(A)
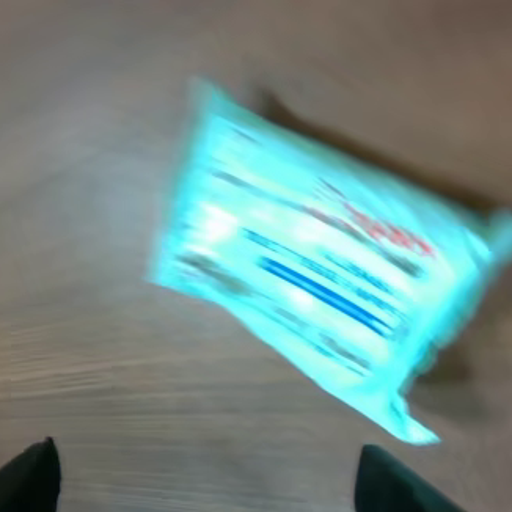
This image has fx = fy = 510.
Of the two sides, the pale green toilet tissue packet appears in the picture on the right.
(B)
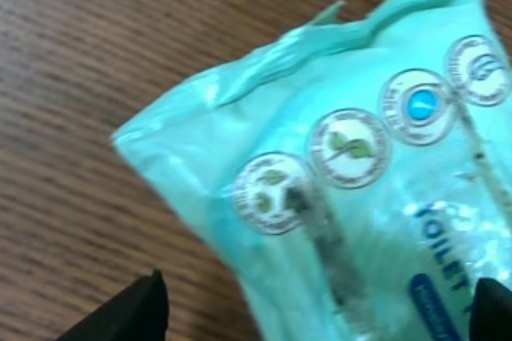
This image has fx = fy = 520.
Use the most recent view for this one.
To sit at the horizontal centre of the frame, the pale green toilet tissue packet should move left.
